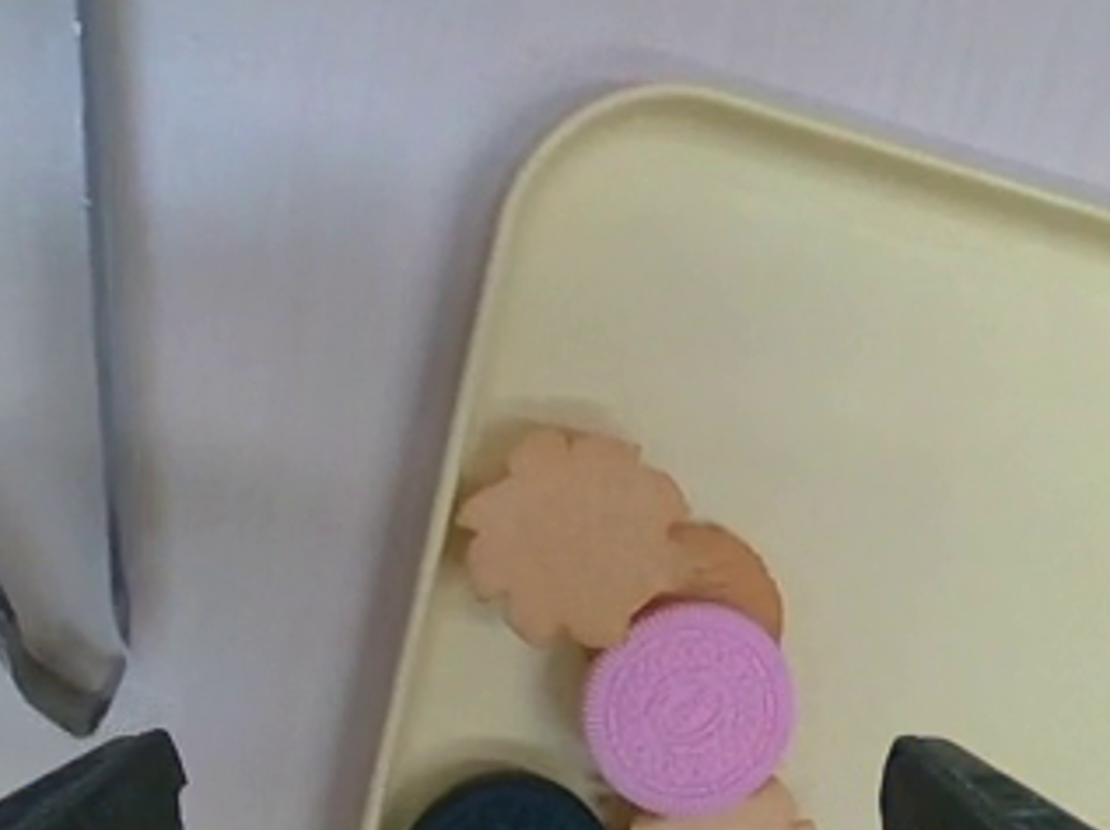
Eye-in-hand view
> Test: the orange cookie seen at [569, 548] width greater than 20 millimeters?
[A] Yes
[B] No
A
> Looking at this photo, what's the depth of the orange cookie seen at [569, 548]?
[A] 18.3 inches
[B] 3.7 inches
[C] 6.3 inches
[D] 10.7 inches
D
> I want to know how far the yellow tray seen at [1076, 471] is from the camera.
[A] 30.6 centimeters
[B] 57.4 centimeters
A
